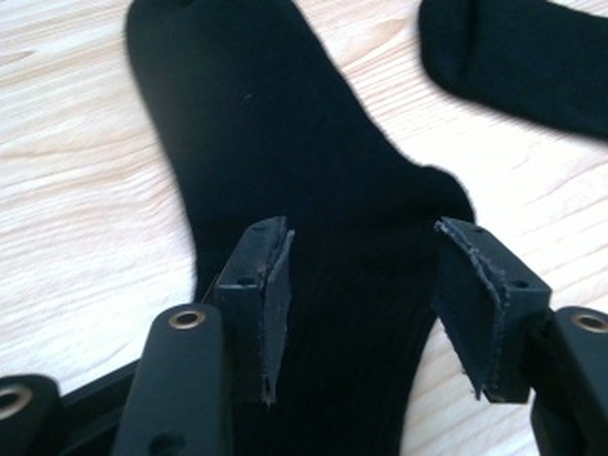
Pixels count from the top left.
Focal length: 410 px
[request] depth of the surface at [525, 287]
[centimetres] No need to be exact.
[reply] 7
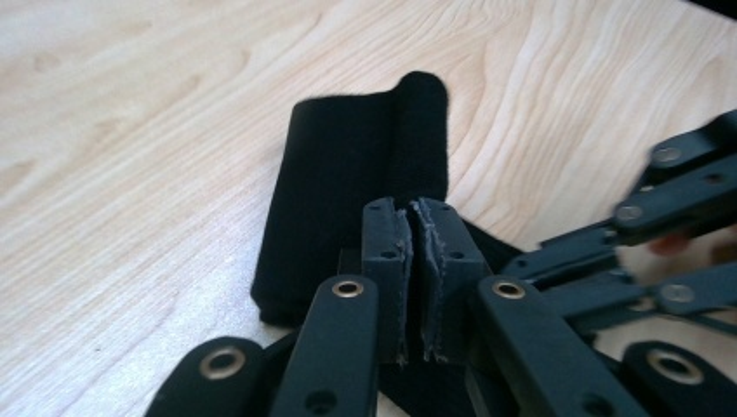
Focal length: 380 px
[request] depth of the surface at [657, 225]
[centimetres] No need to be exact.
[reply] 12
